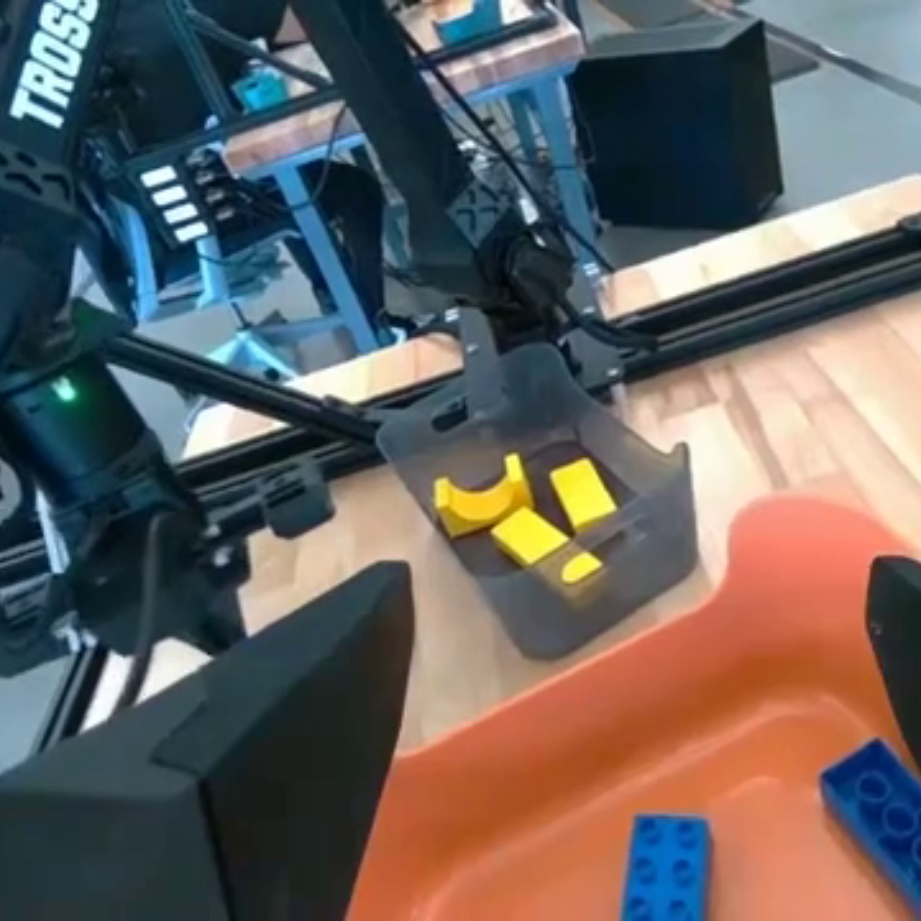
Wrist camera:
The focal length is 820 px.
<question>In a list sorted by decreasing x-coordinate, would an object exactly at the image centre come before or after the orange tub at pixel (697, 725)?</question>
<answer>after</answer>
<question>If the arm must approach the blue block at pixel (669, 858) from the side without crossing over the yellow arched block at pixel (469, 510) in the image, should it come from the left or right?</question>
<answer>right</answer>
<question>Which way, left or right, should a helper shove the yellow arched block at pixel (469, 510), as seen by the camera, so the gap between it and the gripper grows?</question>
<answer>left</answer>
<question>If air were blown at the orange tub at pixel (697, 725) from the outside inward toward the photo's middle, which way would the orange tub at pixel (697, 725) be pushed, left or right?</question>
<answer>left</answer>
